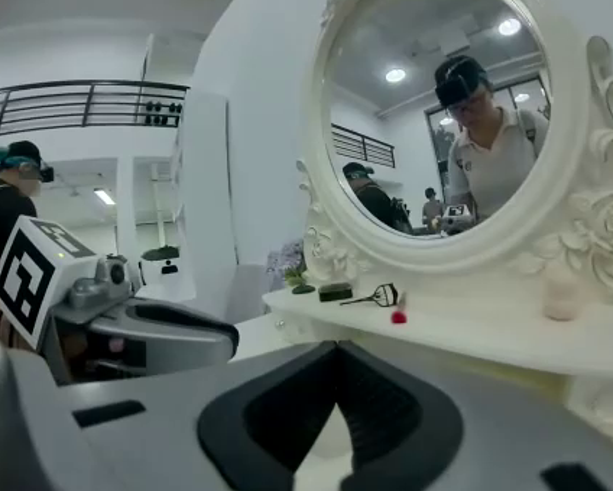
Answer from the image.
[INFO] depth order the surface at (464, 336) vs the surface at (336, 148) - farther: The surface at (336, 148)
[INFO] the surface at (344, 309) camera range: 34.4 cm
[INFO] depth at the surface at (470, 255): 23.7 cm
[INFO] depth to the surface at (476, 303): 24.3 cm
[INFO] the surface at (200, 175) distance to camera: 97.9 cm
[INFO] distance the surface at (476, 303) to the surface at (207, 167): 113.8 cm
